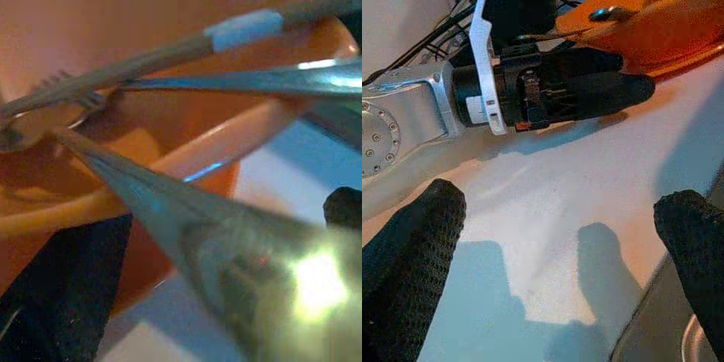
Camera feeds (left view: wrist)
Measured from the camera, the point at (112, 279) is 7.7 centimeters away.
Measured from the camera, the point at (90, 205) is 6.4 centimeters away.
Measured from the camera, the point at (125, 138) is 13.1 centimeters away.
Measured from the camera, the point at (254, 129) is 5.9 centimeters away.
